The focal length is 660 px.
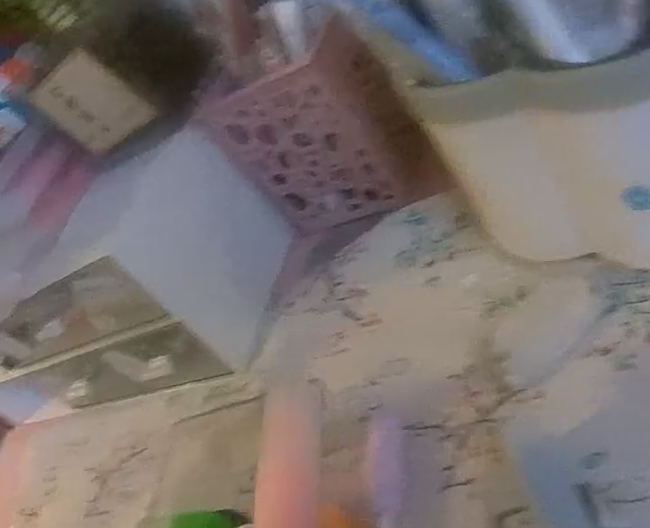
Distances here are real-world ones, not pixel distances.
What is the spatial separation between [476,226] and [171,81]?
0.17 m

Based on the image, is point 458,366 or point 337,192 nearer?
point 458,366

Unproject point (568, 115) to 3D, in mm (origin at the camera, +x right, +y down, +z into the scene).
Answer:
(75, -49, 195)

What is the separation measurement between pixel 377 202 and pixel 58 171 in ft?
0.57

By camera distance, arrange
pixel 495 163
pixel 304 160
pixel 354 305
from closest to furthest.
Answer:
pixel 495 163 < pixel 354 305 < pixel 304 160

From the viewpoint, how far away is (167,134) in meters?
0.33

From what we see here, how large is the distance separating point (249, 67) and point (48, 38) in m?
0.11

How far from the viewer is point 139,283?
286mm

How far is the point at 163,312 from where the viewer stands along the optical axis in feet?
0.97

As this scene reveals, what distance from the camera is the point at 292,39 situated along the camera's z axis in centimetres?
29.5

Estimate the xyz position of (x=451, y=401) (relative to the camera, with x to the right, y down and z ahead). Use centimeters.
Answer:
(4.8, 5.0, 24.4)

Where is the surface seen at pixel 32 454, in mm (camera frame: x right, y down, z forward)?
(-194, 120, 395)

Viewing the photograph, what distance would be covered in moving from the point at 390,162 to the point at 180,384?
16.0 cm

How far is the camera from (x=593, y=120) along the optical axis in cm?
19.1

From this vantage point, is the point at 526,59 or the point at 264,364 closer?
the point at 526,59

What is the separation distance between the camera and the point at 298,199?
371 millimetres

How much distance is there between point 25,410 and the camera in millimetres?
431

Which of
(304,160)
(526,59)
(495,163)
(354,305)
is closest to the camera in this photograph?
(526,59)

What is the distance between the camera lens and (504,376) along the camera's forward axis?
9.36 inches

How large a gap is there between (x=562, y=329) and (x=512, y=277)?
4.5cm

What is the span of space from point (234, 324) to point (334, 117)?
0.11m

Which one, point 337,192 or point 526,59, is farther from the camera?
point 337,192

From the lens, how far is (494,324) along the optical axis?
0.26 meters
